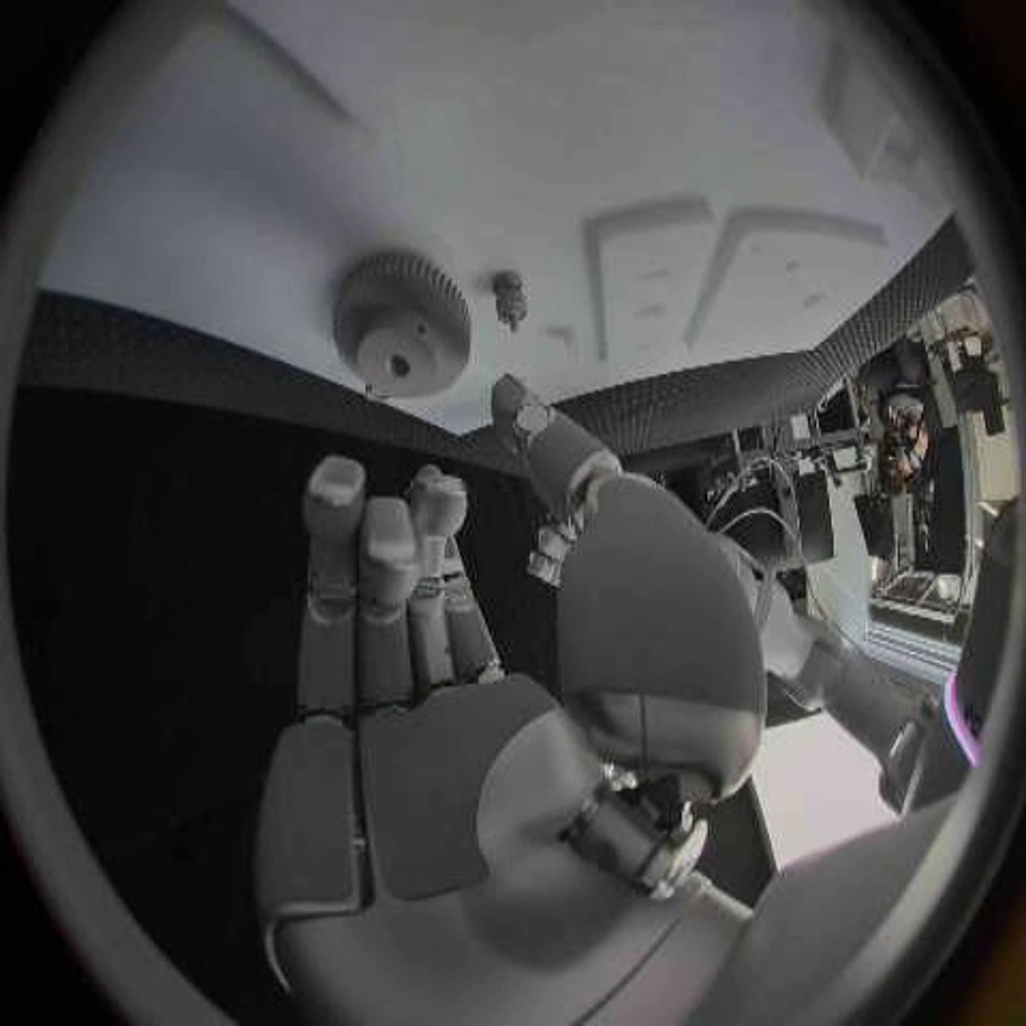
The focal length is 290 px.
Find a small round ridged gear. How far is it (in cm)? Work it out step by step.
Location: (400, 321)
Edges: (401, 253), (401, 396)
Span in pixels = 396 − 253 = 143 px
Actual span ≈ 5.0 cm
Distance from the camera = focal length × actual span / span in pixels = 290 × 5.0 / 143 = 10.1 cm
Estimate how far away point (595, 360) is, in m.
0.194
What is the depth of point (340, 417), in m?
0.206
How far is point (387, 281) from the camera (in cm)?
8.5
